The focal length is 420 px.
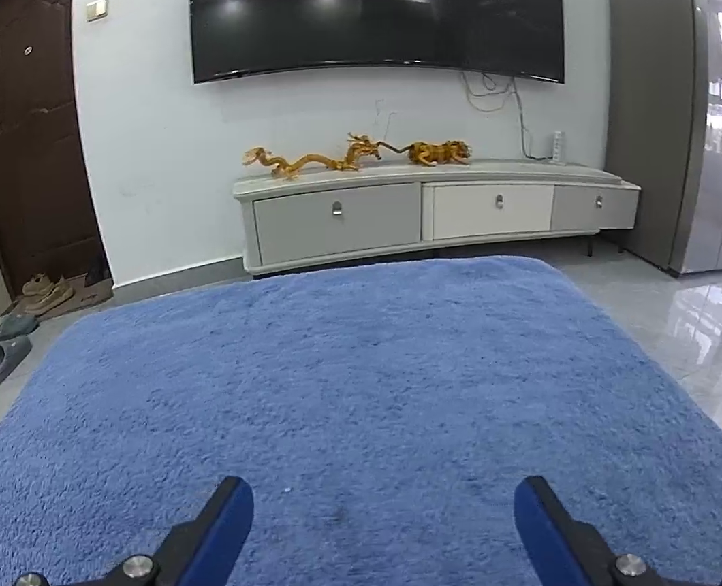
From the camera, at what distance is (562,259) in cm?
173.8

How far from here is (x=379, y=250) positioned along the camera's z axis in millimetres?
1510

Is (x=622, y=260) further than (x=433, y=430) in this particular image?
Yes

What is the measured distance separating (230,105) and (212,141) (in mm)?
152

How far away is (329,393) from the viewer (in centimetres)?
28.1

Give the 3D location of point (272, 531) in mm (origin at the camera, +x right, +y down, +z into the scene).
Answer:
(-47, 118, 183)

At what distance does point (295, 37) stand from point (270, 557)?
156.8 cm

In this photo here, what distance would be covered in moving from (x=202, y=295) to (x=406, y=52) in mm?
1409

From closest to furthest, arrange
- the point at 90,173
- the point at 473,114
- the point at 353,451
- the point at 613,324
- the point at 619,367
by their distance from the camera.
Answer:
the point at 353,451
the point at 619,367
the point at 613,324
the point at 90,173
the point at 473,114

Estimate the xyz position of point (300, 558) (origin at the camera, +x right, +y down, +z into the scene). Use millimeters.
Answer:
(-31, 125, 169)

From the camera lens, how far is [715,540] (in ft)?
0.45

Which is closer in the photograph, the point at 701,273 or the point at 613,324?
the point at 613,324

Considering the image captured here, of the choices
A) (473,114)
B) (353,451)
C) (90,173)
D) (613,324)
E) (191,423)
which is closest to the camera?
(353,451)

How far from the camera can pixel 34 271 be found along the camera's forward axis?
1.86 m

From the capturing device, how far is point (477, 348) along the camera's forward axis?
0.32m

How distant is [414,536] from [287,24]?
158.2cm

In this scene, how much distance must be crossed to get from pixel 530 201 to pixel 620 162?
2.492ft

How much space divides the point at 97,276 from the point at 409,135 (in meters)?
1.61

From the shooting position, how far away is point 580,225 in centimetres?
170.3

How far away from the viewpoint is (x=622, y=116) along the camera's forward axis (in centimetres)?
171.5

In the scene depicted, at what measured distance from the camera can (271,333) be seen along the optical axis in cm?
35.6

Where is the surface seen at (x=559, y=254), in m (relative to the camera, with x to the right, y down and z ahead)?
(0.910, -0.208, 1.789)
